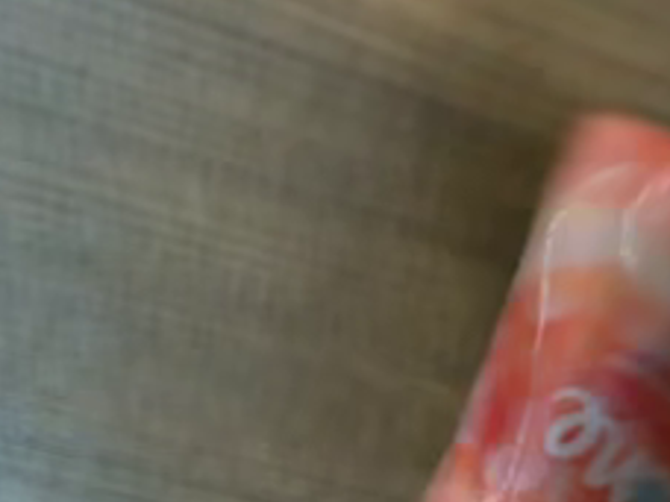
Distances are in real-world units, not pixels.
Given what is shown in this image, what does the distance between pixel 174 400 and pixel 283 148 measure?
0.035m

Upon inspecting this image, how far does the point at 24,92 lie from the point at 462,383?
0.207 ft

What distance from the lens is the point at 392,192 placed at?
4.65 inches

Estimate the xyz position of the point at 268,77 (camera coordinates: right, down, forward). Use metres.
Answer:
(-0.007, -0.020, 0.116)

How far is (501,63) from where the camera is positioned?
0.378 feet

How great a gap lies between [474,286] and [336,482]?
0.032 meters

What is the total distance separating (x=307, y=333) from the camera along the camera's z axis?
121 mm

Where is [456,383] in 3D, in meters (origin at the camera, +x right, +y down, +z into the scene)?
(0.016, 0.017, 0.122)

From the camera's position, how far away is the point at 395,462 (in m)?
0.124

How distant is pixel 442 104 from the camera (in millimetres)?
116

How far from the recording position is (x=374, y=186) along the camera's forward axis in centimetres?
11.8

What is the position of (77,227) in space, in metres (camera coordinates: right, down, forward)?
(-0.030, -0.003, 0.119)

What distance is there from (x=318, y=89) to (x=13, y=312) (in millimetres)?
46

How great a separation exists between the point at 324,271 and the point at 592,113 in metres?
0.038

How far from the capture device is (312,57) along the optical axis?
0.115 metres

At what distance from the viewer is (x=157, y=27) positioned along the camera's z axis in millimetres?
115

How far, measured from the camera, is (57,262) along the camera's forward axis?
120mm
